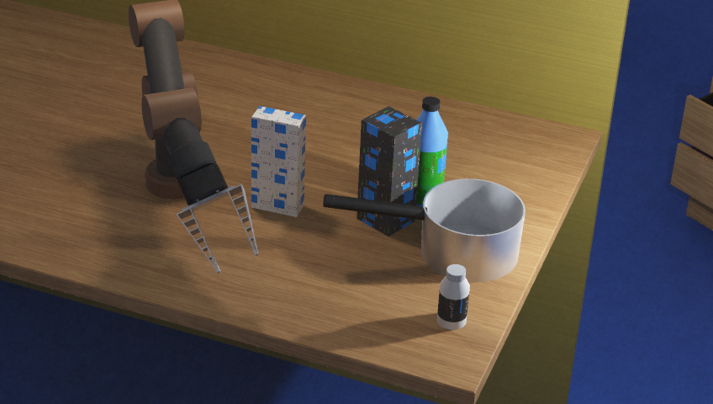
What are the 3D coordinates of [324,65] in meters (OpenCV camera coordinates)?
(-0.066, -0.277, 3.062)

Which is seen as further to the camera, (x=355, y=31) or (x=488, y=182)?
(x=355, y=31)

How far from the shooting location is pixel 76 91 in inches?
116.43

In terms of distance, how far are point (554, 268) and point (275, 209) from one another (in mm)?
743

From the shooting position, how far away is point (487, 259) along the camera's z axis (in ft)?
8.088

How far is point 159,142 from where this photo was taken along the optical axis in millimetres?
2621

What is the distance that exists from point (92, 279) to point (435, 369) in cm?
58.5

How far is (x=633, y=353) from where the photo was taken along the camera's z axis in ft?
11.805

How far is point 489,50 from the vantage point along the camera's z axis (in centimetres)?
290.5

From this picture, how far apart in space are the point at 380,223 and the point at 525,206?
0.912 ft

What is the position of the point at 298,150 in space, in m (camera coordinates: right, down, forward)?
(-0.099, -0.087, 2.549)

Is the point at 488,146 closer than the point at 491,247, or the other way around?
the point at 491,247

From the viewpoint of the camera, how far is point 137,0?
10.329 ft

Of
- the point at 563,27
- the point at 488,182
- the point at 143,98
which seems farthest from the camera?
the point at 563,27

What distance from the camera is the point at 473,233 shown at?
8.526 ft

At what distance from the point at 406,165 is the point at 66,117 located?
72.9 cm

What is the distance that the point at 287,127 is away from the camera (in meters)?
2.531

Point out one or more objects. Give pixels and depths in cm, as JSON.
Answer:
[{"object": "box", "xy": [277, 161], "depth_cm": 257.3}, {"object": "bottle", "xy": [453, 298], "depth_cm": 234.8}]
